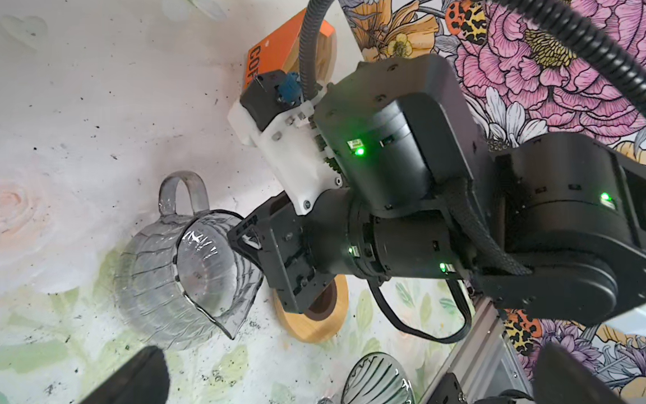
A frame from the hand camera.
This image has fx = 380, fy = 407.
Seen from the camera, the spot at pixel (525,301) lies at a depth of 18.3 cm.
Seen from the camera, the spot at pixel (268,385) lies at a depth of 41.4 cm.
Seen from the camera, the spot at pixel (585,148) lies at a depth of 17.9 cm.
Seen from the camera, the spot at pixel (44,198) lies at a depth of 33.4 cm.
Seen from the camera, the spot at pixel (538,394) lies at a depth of 10.1 cm.
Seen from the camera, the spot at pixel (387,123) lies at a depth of 16.3 cm.
